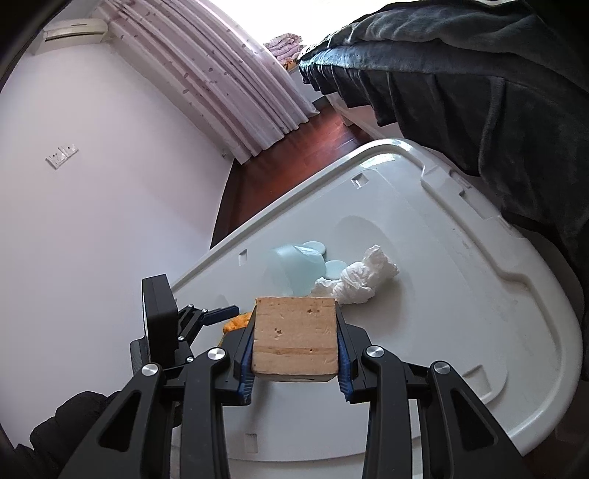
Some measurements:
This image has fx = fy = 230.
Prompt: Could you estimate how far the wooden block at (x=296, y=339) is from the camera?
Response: It's 0.082 m away.

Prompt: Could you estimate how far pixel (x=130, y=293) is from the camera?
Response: It's 0.633 m away.

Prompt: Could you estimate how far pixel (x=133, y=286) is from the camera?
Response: It's 0.658 m away.

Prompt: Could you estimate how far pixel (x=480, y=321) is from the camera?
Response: It's 0.131 m away.

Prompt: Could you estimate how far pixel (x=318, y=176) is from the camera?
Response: It's 0.363 m away.

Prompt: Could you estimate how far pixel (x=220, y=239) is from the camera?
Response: It's 1.246 m away.

